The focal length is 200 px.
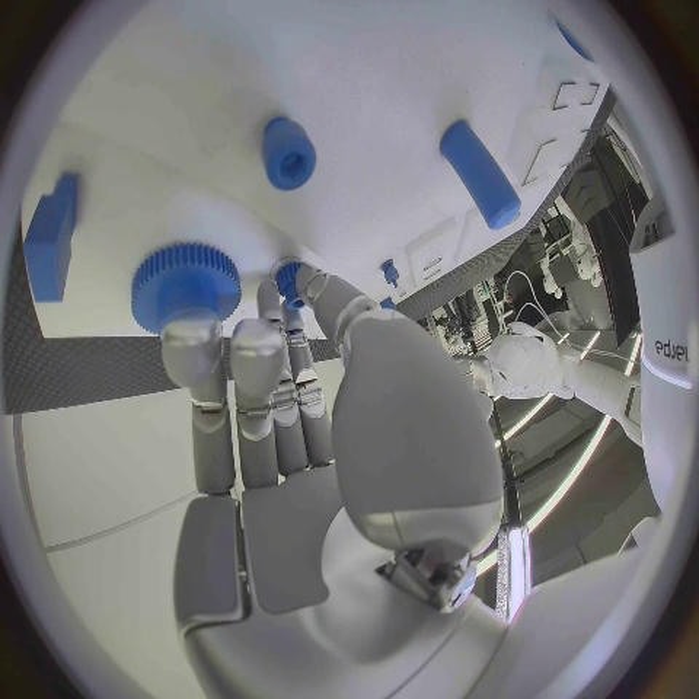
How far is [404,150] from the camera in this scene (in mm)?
65

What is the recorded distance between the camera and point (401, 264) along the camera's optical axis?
0.616 feet

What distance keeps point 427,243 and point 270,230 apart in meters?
0.146

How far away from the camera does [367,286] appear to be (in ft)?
0.659

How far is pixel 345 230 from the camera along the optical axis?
10.9 cm

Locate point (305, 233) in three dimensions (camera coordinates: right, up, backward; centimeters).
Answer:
(-2.0, 5.0, -9.7)

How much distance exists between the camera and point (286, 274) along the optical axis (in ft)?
0.369

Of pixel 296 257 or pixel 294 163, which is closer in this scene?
pixel 294 163

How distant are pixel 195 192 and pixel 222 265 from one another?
32 millimetres

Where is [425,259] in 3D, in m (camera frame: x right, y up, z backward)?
(0.092, 0.079, -0.198)

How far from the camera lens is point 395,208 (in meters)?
0.106

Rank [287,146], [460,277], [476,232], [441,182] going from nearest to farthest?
[287,146], [441,182], [476,232], [460,277]

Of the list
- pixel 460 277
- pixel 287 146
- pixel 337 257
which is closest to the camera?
pixel 287 146

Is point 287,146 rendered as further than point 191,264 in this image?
No

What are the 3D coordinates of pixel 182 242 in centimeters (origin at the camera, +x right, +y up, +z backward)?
(-6.7, 3.6, -6.2)

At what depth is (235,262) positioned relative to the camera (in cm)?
9.1

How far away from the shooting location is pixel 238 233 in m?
0.077

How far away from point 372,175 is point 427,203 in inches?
2.26

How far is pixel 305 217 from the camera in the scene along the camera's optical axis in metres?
0.087

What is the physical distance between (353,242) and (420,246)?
0.273 feet

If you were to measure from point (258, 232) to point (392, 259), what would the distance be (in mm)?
127

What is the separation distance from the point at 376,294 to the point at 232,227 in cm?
18.6
